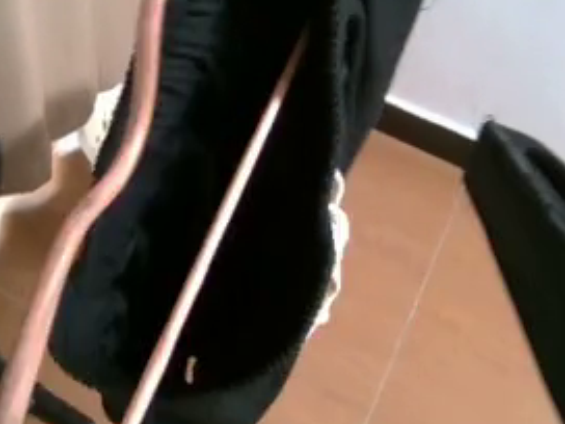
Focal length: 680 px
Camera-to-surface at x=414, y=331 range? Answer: Approximately 1.35m
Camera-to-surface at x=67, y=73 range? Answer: Approximately 1.29m
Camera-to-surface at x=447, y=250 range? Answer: Approximately 1.47m
